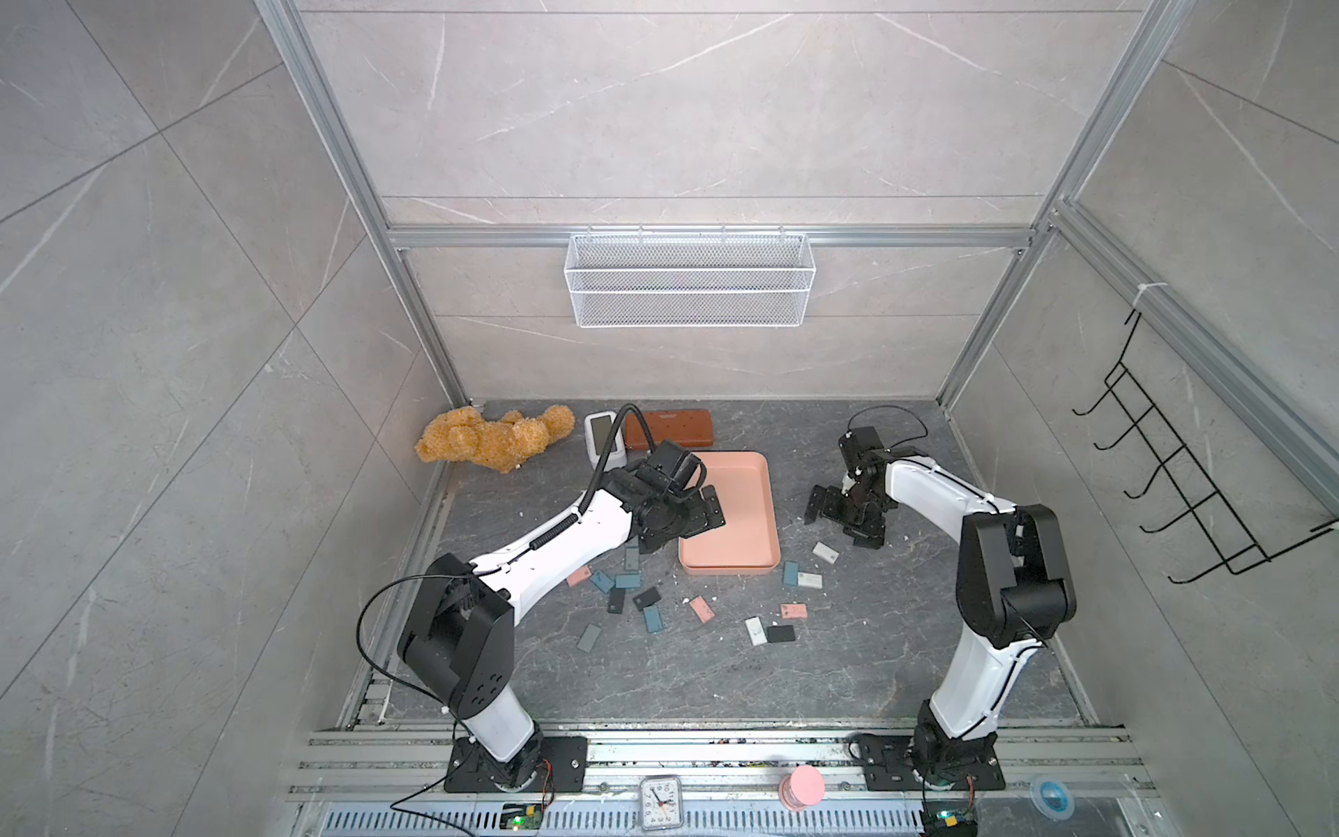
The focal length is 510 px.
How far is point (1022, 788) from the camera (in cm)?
73.6
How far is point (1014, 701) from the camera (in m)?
0.814
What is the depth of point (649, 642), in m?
0.873
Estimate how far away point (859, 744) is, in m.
0.769
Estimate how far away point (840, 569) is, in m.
0.959
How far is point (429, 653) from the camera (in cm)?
46.7
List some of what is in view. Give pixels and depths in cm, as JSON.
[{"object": "teal eraser pile", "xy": [600, 579], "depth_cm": 93.3}, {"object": "grey eraser", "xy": [588, 637], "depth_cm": 87.4}, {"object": "pink round cap", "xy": [804, 786], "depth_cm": 65.5}, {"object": "pink eraser", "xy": [702, 609], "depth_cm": 89.9}, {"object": "teal eraser pile bottom", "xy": [653, 620], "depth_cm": 88.9}, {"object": "white eraser front", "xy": [754, 626], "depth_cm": 88.1}]
